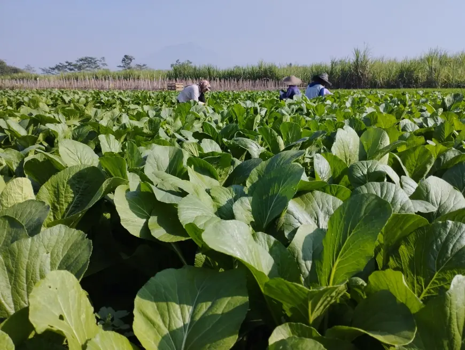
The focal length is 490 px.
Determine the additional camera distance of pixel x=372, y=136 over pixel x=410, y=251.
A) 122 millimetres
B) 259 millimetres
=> B
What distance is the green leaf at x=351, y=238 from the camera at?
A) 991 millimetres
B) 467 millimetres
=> A
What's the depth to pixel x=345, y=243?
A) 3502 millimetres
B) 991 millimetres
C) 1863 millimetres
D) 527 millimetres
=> B
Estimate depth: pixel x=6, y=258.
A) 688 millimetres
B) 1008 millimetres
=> B
